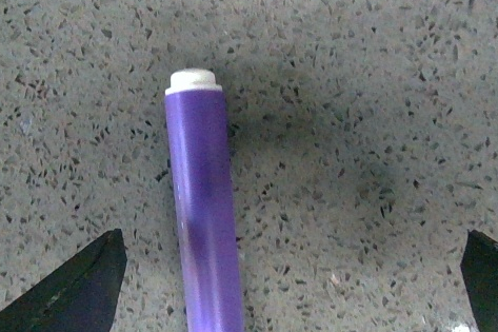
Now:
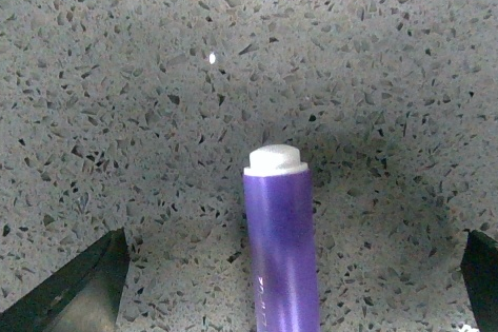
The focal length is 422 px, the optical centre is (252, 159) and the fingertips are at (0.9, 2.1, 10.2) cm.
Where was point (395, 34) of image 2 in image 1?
out of view
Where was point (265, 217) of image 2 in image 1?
[180, 130]
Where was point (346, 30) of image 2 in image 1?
out of view
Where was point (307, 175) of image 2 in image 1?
[221, 94]
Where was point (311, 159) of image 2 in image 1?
[229, 87]
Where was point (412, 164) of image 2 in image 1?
[321, 93]
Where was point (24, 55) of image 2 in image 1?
out of view
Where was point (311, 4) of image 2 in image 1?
out of view
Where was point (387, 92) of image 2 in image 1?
[298, 27]
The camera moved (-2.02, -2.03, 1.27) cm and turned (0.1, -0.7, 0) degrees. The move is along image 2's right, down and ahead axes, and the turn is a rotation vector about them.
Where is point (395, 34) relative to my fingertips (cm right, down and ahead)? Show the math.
Same point in image 1: out of view, so can't triangulate
Estimated depth ≈ 10.8 cm
Right of the camera = (x - centre x) × depth / focal length = (395 - 252) × 10.8 / 422 = 3.7 cm
Down from the camera = (y - centre y) × depth / focal length = (34 - 159) × 10.8 / 422 = -3.2 cm
From the fingertips = (right, down, depth) - fingertips = (3.7, -3.2, 10.8) - (0.9, 2.1, 10.2) = (2.8, -5.3, 0.6) cm
Would closing now pinch that exact spot? no
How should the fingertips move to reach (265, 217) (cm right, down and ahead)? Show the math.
Same point in image 1: (180, 130)
Lens distortion: small
Without the rotation = (180, 130) rotated by (-0.1, 0.7, 0) degrees = (185, 131)
Parallax in y = 131 - 217 = -86 px
Pixels from centre = 131 - 159 = -28 px
Depth = (focal length × move down - pixels from centre × move ahead) / parallax = (422 × (-2.03) - (-28) × 1.27) / (-86) = (-856.66 - (-35.56)) / (-86) = -821.1 / (-86) = 9.5 cm
Right of the camera = (x - centre x) × depth / focal length = (265 - 252) × 9.5 / 422 = 0.3 cm
Down from the camera = (y - centre y) × depth / focal length = (217 - 159) × 9.5 / 422 = 1.3 cm
From the fingertips = (right, down, depth) - fingertips = (0.3, 1.3, 9.5) - (0.9, 2.1, 10.2) = (-0.6, -0.8, -0.7) cm
Would closing now pinch that exact spot? yes
